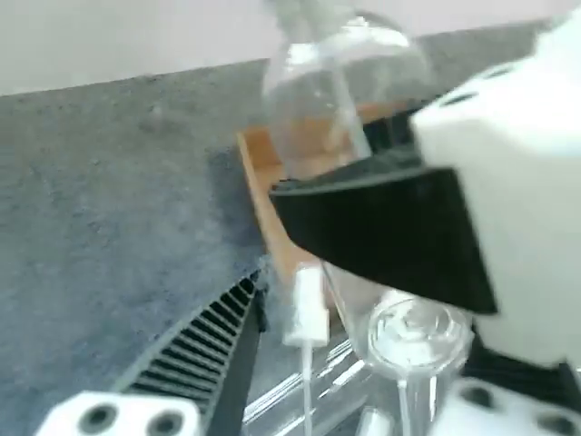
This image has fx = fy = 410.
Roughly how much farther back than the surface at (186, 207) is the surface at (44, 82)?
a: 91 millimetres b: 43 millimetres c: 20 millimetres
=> a
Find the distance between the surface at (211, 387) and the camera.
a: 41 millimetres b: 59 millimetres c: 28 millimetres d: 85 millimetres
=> d
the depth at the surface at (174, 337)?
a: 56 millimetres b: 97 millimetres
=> b
